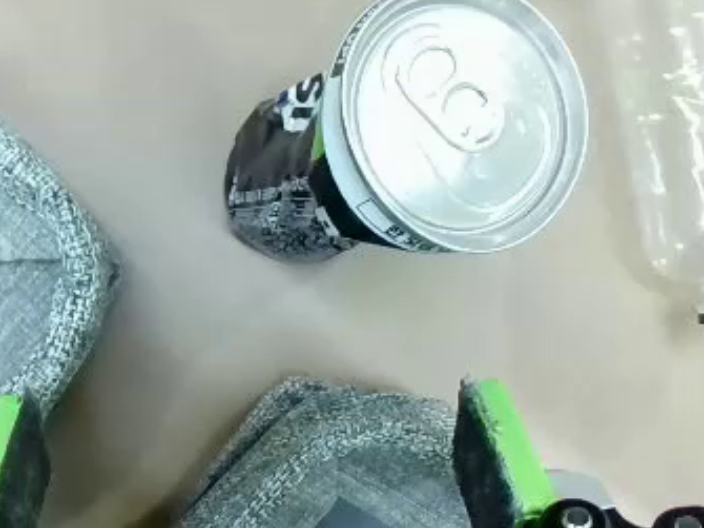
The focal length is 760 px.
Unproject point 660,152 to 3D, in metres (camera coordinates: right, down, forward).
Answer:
(0.136, -0.046, 0.312)

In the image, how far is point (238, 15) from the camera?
0.861 feet

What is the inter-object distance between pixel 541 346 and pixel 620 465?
6.6 centimetres

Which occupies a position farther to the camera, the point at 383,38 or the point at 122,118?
the point at 122,118

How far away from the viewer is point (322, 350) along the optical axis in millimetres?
265

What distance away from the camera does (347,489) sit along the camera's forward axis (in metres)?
0.251

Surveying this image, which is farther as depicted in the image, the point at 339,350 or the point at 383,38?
the point at 339,350

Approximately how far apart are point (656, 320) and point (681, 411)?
4.3 centimetres

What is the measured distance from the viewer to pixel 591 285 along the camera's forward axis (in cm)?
29.8

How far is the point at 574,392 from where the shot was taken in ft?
0.964

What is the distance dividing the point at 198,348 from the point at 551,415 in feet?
0.456

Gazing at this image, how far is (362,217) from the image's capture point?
14.5 centimetres

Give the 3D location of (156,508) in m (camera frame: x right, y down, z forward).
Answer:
(-0.064, 0.084, 0.245)

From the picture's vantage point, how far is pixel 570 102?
0.501 feet

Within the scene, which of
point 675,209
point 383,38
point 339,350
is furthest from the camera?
point 675,209

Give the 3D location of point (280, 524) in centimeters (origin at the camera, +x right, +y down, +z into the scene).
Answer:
(-2.2, 8.7, 24.3)

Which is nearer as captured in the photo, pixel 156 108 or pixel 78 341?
pixel 78 341

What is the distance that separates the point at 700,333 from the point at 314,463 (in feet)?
0.696

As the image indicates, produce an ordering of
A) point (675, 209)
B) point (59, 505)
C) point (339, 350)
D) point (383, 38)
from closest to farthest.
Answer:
point (383, 38), point (59, 505), point (339, 350), point (675, 209)

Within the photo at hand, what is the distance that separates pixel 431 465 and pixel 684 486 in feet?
0.460

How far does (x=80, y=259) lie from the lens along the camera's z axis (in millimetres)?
150

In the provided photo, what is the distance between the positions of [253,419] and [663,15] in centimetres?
25.0

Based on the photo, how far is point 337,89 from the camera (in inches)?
5.51
